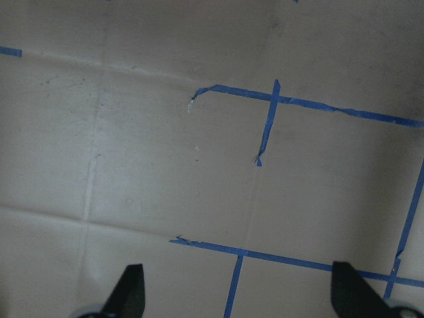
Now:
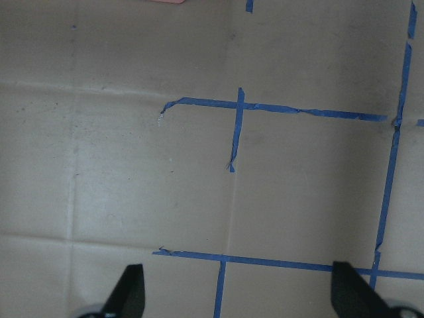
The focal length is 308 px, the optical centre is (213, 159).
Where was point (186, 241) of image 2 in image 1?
[205, 232]
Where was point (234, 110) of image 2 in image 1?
[268, 102]
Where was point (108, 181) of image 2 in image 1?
[131, 164]
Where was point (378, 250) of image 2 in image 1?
[399, 257]
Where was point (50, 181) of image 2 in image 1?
[70, 159]
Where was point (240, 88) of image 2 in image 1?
[276, 80]
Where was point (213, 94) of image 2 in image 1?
[248, 84]
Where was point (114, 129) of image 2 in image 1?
[141, 111]
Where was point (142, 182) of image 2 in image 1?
[165, 168]
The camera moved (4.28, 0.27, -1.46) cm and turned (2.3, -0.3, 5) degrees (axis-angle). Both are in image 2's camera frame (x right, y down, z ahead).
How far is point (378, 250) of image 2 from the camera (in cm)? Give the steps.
Same point in image 1: (399, 257)
Lens distortion: small
Corrected for the turn = (399, 257) rotated by (-2.3, 0.3, -5) degrees = (412, 254)
Shift in x = 412 − 378 = 34 px
Pixels from centre = 412 − 213 = 199 px
Depth = (focal length × move right − pixels from centre × move ahead) / shift = (308 × 4.28 − 199 × (-1.46)) / 34 = (1318.24 − (-290.54)) / 34 = 1608.78 / 34 = 47.3 cm
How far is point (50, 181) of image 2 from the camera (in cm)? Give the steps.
Same point in image 1: (70, 159)
Lens distortion: small
Corrected for the turn = (70, 159) rotated by (-2.3, 0.3, -5) degrees = (73, 184)
Shift in x = 73 − 50 = 23 px
Pixels from centre = 73 − 213 = -140 px
Depth = (focal length × move right − pixels from centre × move ahead) / shift = (308 × 4.28 − (-140) × (-1.46)) / 23 = (1318.24 − 204.4) / 23 = 1113.84 / 23 = 48.4 cm
